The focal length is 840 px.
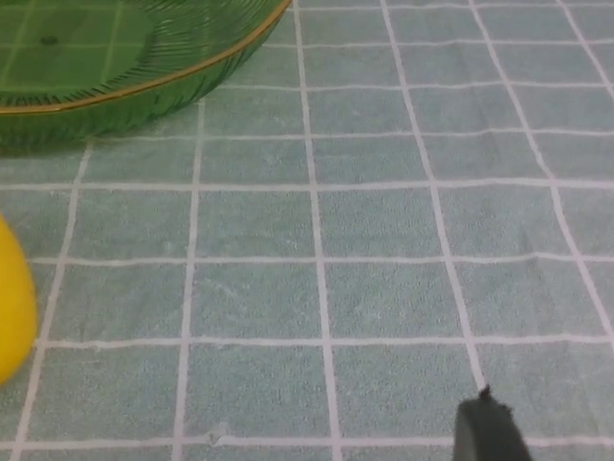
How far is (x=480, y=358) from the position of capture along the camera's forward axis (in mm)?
283

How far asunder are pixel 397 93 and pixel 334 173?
0.231 feet

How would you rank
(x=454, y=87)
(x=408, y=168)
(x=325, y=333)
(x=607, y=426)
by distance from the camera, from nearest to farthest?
1. (x=607, y=426)
2. (x=325, y=333)
3. (x=408, y=168)
4. (x=454, y=87)

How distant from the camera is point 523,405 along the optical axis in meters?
0.27

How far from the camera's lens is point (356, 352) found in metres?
0.28

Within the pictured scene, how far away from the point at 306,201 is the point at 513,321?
95mm

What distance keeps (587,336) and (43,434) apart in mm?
183

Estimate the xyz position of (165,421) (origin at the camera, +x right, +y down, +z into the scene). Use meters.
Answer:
(-0.044, 0.060, 0.257)

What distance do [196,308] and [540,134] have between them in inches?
7.15

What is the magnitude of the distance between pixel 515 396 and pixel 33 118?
20.8 cm

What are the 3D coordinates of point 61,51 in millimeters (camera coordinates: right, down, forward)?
(-127, -93, 431)

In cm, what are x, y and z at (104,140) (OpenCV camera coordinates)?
(-8.9, -4.0, 36.8)

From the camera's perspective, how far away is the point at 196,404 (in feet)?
0.86

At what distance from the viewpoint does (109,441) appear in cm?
25.1

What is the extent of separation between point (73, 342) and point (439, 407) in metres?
0.12

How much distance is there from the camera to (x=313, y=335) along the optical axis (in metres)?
0.29

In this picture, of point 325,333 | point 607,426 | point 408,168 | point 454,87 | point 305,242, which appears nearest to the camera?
point 607,426

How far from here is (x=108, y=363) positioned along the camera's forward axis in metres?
0.27

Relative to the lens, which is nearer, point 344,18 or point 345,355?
point 345,355

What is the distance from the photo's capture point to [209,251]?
1.040ft

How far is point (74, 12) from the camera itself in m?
0.46

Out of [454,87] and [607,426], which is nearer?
[607,426]

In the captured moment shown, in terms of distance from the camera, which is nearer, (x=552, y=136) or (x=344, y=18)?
(x=552, y=136)
